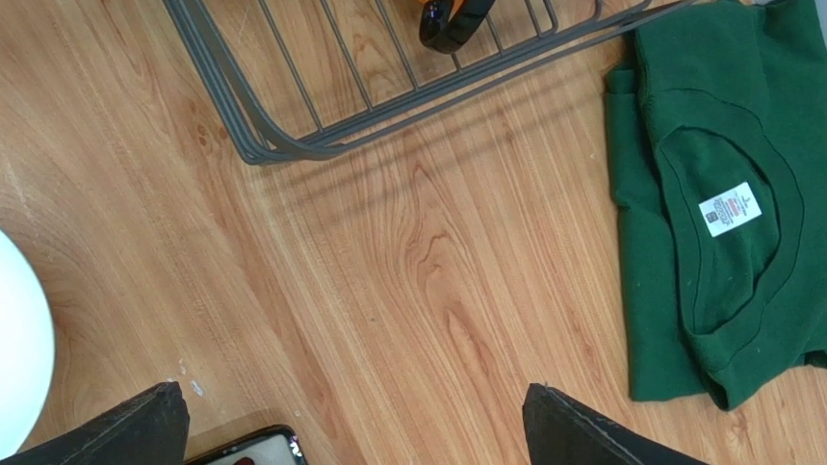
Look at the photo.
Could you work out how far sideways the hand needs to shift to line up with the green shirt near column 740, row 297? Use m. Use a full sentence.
Seen from the wrist camera, the green shirt near column 740, row 297 is offset from the fingertips by 0.268m to the right.
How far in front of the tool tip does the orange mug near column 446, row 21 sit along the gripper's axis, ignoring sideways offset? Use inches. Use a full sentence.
The along-axis distance from the fingertips to the orange mug near column 446, row 21 works out to 8.5in.
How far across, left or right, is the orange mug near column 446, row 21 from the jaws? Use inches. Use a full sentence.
The left/right gap between the gripper fingers and the orange mug near column 446, row 21 measures 1.6in to the right.
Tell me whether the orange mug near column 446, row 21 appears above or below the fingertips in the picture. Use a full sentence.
In the picture, the orange mug near column 446, row 21 is above the fingertips.
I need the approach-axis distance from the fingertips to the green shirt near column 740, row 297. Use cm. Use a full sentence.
The forward distance from the fingertips along the approach axis to the green shirt near column 740, row 297 is 20.9cm.
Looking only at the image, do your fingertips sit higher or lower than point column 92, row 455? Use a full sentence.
In the image, the fingertips appear higher than point column 92, row 455.
